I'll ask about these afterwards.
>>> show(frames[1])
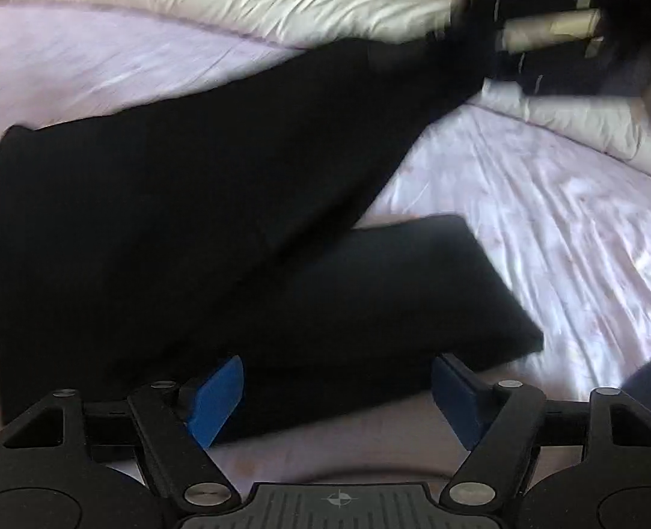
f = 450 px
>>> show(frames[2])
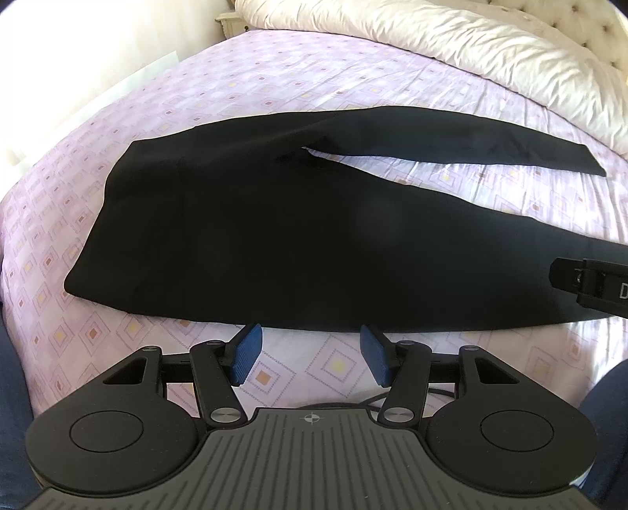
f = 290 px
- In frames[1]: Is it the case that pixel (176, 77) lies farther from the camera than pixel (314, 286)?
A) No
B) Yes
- B
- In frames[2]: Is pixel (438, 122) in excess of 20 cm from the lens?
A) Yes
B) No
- A
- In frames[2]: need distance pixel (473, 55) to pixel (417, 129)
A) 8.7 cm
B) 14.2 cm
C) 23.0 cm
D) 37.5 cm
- D
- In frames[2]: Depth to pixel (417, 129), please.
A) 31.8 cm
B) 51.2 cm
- A
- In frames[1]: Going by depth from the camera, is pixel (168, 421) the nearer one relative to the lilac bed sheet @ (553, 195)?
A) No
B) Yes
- B
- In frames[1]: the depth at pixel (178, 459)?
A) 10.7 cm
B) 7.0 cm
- B
